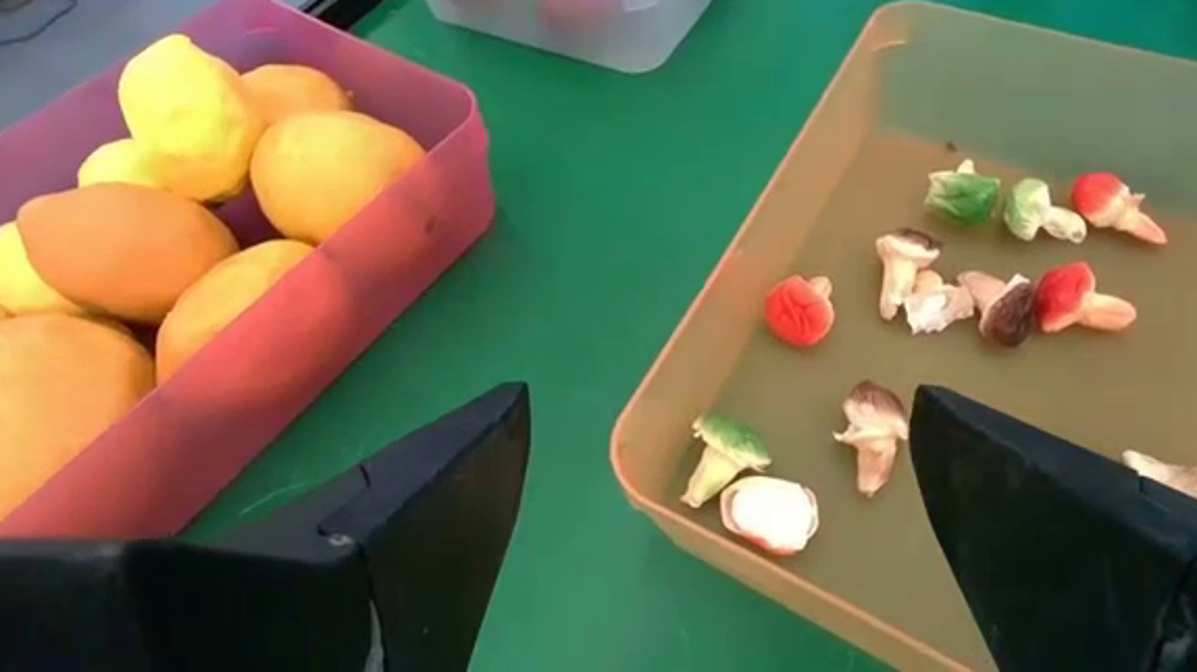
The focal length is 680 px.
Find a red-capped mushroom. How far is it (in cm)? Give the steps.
Position in the image: (1068, 304)
Endpoints: (1035, 297), (1121, 297)
Size in the image = 1121 - 1035 = 86 px
Real size ≈ 3.5 cm
Depth = focal length * real size / size in the image = 680 * 3.5 / 86 = 27.7 cm
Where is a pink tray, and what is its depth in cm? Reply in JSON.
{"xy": [153, 471], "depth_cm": 23.6}
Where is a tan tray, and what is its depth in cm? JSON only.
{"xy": [1056, 107], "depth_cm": 29.5}
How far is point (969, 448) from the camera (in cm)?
8.6
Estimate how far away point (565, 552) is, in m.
0.248
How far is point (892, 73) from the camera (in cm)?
31.7
